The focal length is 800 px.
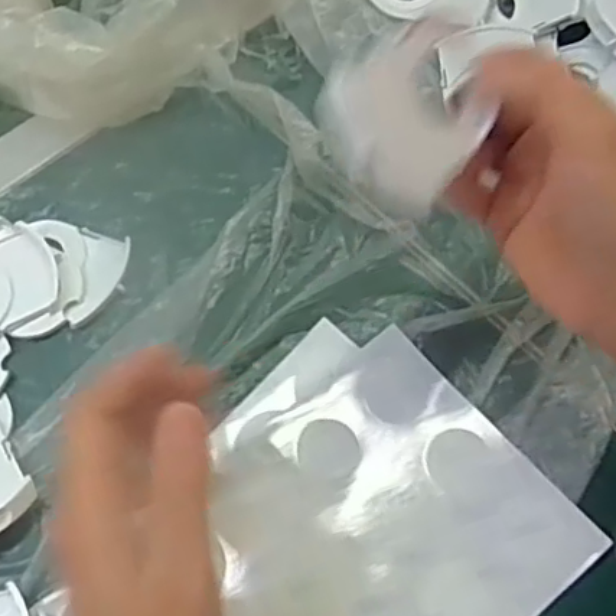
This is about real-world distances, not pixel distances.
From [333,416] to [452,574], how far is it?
0.087m

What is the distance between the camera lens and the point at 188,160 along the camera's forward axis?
0.483 m

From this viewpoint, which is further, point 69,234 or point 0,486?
point 69,234

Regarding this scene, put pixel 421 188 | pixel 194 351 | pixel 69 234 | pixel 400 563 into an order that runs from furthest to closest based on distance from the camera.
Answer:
pixel 69 234 → pixel 194 351 → pixel 400 563 → pixel 421 188

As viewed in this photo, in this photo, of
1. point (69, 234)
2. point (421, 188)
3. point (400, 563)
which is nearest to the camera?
point (421, 188)

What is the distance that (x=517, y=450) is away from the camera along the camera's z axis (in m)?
0.379

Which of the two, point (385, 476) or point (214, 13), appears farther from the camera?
point (214, 13)

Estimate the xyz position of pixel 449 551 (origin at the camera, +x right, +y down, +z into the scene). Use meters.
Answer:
(0.062, 0.107, 0.363)

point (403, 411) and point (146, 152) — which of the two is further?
point (146, 152)

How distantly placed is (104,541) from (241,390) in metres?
0.147

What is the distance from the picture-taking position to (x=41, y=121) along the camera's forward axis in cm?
50.2

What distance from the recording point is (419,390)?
1.305 feet

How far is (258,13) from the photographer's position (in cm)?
49.7

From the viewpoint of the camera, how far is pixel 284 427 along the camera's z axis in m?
0.387

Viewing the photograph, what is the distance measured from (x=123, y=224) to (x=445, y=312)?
0.624ft

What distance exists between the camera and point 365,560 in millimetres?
360

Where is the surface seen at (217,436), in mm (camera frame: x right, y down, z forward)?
(-44, 61, 388)

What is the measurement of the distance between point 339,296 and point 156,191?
0.134m

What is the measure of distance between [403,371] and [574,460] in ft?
0.289

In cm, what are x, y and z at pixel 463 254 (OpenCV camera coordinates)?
(8.2, -2.8, 42.8)

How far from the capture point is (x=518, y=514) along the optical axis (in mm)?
367

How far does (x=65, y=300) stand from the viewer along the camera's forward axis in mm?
433

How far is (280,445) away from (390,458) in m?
0.052
